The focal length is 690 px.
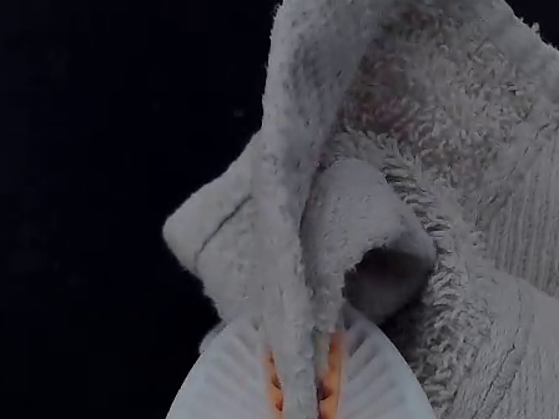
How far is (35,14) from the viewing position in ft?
1.02

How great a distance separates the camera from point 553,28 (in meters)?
0.19

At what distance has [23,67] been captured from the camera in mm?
300

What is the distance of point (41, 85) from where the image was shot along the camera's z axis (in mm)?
290

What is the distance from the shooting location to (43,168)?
26.9 centimetres

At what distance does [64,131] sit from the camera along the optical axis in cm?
27.1

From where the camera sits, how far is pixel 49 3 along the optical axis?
0.31 meters

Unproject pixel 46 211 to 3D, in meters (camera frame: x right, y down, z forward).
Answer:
(-0.092, 0.001, 0.258)

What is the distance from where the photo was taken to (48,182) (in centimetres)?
26.4

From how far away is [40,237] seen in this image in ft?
0.83
